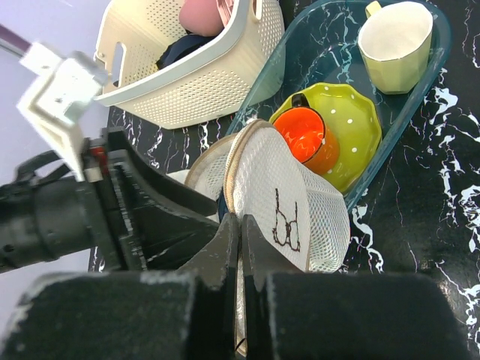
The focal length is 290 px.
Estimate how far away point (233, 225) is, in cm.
12.5
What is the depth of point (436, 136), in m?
0.41
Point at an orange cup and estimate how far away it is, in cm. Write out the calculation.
Location: (312, 142)
Edges: (288, 108), (330, 169)
Size in pixels = √((330 - 288)² + (169 - 108)²) = 74 px
Actual size ≈ 11.2 cm
Distance = focal length × actual size / size in pixels = 290 × 11.2 / 74 = 43.9 cm
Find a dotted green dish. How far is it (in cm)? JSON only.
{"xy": [349, 112], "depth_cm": 46.6}
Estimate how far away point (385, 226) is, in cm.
42.0
